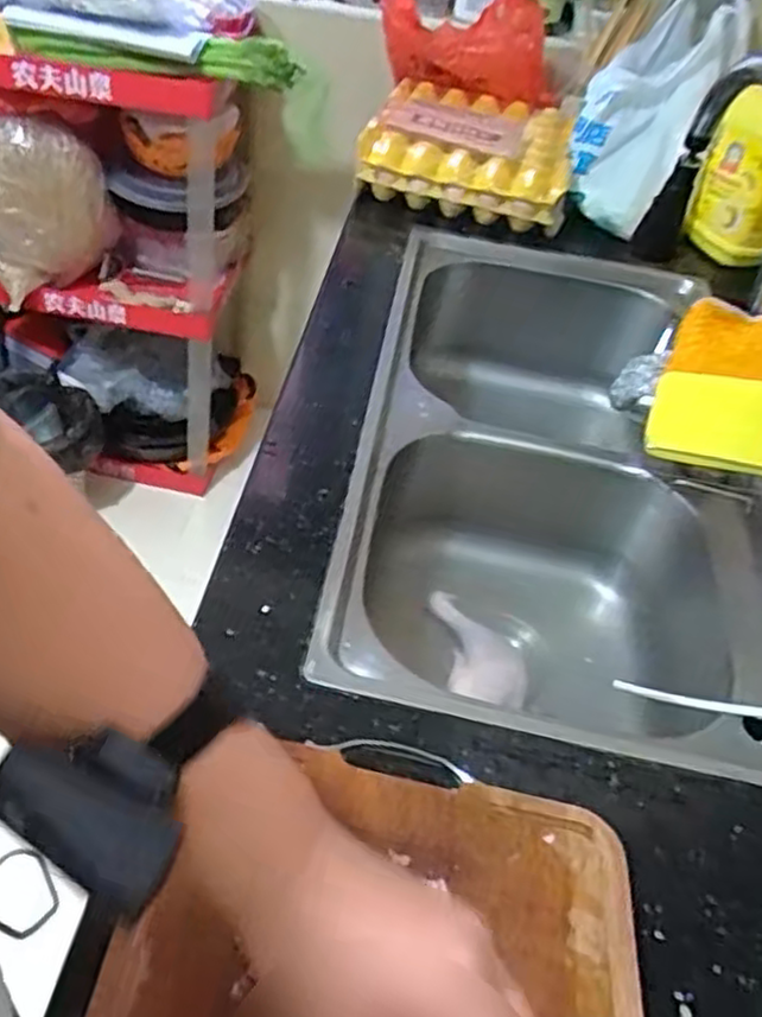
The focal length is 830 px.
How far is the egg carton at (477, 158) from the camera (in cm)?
125.5
